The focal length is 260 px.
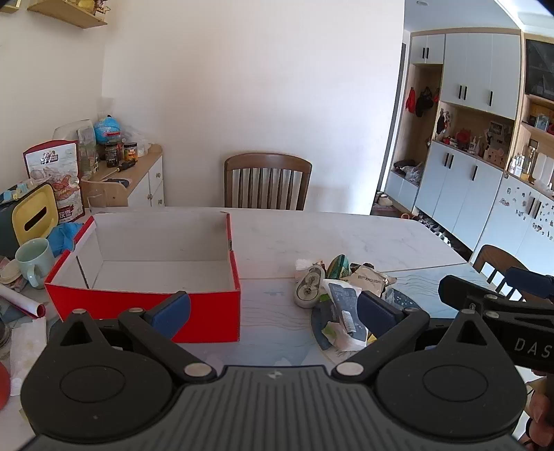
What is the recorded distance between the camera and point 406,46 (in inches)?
91.45

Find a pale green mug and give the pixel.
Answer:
[35, 260]

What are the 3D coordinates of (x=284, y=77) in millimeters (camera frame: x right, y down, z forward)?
(50, -770, 1137)

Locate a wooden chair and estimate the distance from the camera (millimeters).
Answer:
[268, 162], 1269 millimeters

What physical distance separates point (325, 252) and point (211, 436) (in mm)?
571

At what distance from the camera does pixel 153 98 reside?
105.4cm

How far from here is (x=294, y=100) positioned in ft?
3.960

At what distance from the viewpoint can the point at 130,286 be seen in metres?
0.414

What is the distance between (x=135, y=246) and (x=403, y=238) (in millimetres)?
695

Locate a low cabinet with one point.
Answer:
[139,180]

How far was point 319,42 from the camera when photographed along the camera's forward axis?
1067mm

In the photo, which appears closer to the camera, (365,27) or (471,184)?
(365,27)

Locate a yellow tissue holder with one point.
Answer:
(33,217)

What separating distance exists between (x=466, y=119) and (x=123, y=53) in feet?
10.050

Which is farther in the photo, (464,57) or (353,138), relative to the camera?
(464,57)

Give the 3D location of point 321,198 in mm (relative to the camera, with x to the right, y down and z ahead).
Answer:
(278, -197, 1525)

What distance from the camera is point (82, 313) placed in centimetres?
7.7

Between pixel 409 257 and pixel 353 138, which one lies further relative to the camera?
pixel 353 138

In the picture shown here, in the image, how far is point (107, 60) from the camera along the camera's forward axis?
87.7cm

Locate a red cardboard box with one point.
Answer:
(145, 302)

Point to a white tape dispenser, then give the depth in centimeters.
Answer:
[308, 288], 44.6 centimeters

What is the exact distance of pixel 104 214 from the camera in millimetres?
416

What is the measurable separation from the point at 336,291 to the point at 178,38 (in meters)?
1.282
